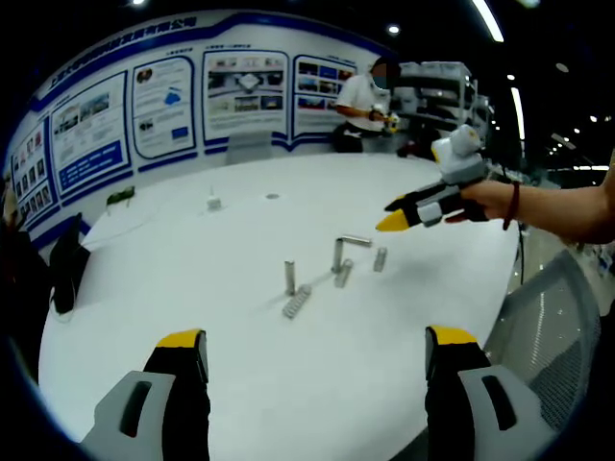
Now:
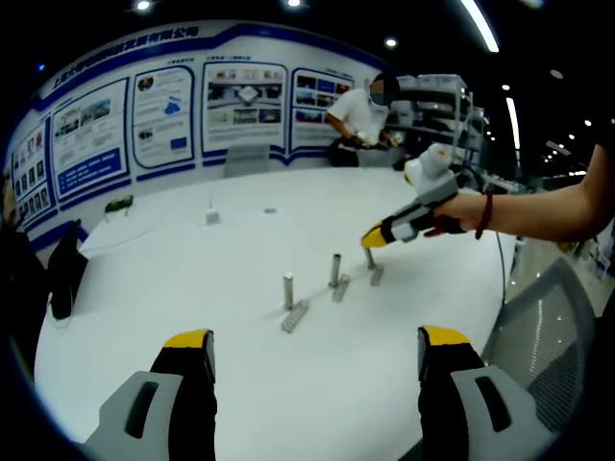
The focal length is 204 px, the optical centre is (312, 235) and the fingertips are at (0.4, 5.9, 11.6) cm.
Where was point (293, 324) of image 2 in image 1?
[295, 310]
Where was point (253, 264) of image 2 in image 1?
[254, 250]
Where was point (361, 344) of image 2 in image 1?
[364, 332]
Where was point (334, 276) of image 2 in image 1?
[337, 260]
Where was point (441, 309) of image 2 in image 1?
[446, 299]
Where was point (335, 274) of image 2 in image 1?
[338, 258]
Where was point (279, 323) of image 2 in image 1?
[280, 308]
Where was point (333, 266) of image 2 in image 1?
[336, 251]
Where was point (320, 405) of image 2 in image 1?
[321, 395]
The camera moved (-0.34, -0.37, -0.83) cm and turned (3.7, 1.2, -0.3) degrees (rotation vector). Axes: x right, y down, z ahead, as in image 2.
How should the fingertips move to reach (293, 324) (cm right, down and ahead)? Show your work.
Same point in image 1: (295, 310)
Lens distortion: small
With the camera's turn undone = (295, 310) rotated by (-3.7, -1.2, 0.3) degrees = (290, 325)
Parallax in x = 290 − 293 = -3 px, too small to triangulate
Depth ≈ 24.6 cm
Right of the camera ≈ -2.4 cm
Down from the camera ≈ 11.5 cm
Offset = (right, down, depth) − fingertips = (-2.4, 11.5, 24.6) − (0.4, 5.9, 11.6) = (-2.8, 5.6, 13.0) cm
Between the fingers? no
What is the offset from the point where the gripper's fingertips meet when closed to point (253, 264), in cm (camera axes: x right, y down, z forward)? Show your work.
Same point in image 1: (254, 250)
Lens distortion: small
With the camera's turn undone = (254, 250) rotated by (-3.7, -1.2, 0.3) degrees = (249, 263)
Parallax in x = 249 − 253 = -4 px, too small to triangulate
Depth ≈ 36.0 cm
Right of the camera ≈ -10.8 cm
Down from the camera ≈ 5.3 cm
Offset = (right, down, depth) − fingertips = (-10.8, 5.3, 36.0) − (0.4, 5.9, 11.6) = (-11.2, -0.6, 24.4) cm
Between the fingers? no
